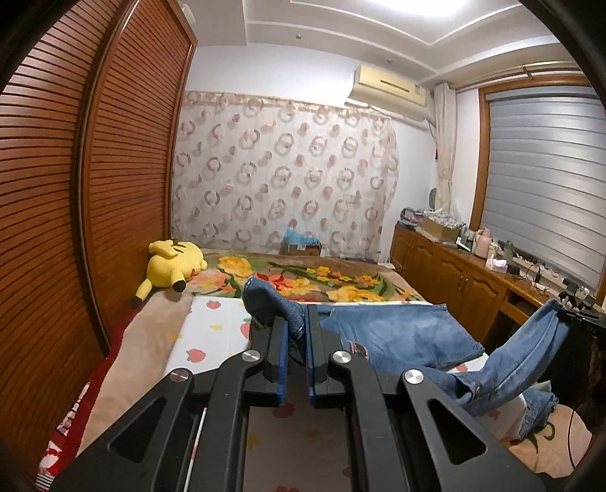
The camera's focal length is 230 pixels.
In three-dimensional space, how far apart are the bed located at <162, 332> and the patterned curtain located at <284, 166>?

184 cm

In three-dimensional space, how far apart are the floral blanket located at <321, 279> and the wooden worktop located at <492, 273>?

118 cm

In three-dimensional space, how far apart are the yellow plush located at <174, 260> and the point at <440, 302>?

187 cm

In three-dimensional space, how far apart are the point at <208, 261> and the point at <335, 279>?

76 cm

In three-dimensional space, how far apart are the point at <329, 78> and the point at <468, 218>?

190 cm

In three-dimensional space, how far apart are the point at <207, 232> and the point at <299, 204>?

94 cm

